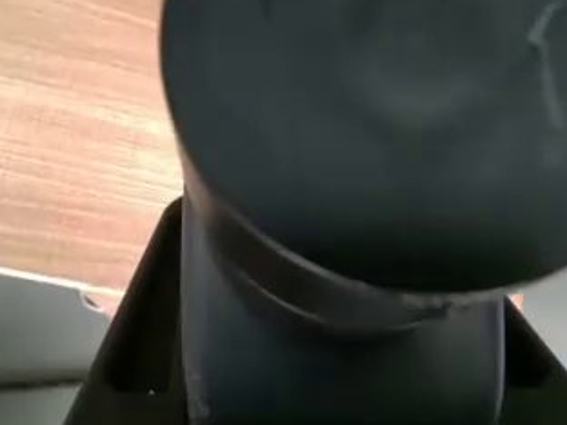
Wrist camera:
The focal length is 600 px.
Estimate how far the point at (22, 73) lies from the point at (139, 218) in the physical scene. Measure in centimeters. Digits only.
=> 13.7
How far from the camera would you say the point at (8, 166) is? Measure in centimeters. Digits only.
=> 41.5
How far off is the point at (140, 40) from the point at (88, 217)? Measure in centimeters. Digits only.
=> 14.3
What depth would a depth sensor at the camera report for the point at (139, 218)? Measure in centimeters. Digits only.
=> 43.1
